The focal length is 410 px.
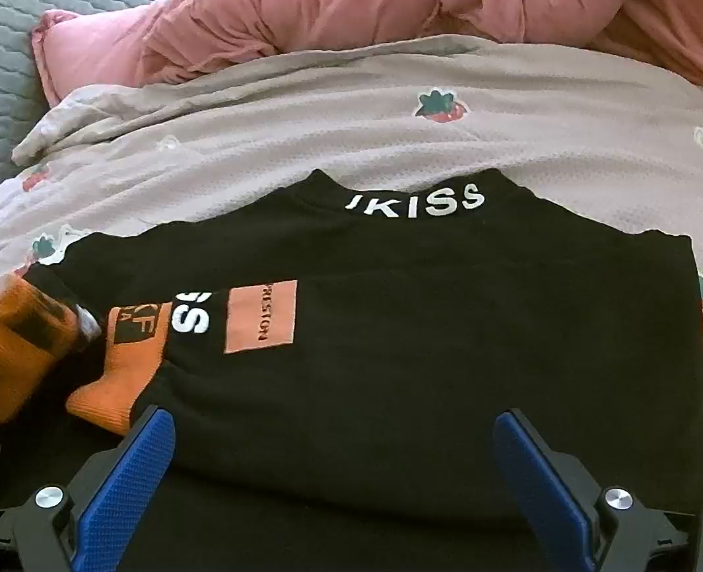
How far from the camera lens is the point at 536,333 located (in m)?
0.186

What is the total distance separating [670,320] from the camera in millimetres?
170

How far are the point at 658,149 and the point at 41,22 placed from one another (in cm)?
104.3

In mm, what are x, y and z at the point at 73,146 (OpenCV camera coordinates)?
(-436, -227, 504)

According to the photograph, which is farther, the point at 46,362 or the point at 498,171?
the point at 498,171

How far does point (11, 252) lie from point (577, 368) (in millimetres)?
535

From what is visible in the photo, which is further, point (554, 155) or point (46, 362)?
point (554, 155)

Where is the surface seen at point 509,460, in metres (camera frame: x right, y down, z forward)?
(0.045, 0.048, 0.100)

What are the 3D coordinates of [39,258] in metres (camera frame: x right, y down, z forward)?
(-0.325, -0.032, 0.331)

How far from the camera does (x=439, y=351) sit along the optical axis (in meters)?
0.189

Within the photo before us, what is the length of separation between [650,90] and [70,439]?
59.4cm

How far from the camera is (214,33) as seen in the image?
0.427 m

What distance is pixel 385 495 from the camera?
14.2 centimetres

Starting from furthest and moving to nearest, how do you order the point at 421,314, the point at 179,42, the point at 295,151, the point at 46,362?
the point at 179,42
the point at 295,151
the point at 421,314
the point at 46,362

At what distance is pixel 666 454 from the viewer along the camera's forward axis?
0.129 meters

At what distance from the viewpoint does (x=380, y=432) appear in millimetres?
164

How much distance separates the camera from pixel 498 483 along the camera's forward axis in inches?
5.50

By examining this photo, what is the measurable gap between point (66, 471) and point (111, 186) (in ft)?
1.065

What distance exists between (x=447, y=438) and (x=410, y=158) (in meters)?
0.218

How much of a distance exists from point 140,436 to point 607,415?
18.3 centimetres

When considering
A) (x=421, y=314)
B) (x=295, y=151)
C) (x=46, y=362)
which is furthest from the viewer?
(x=295, y=151)

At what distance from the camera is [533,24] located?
0.346 meters

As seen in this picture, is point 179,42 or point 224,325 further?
point 179,42
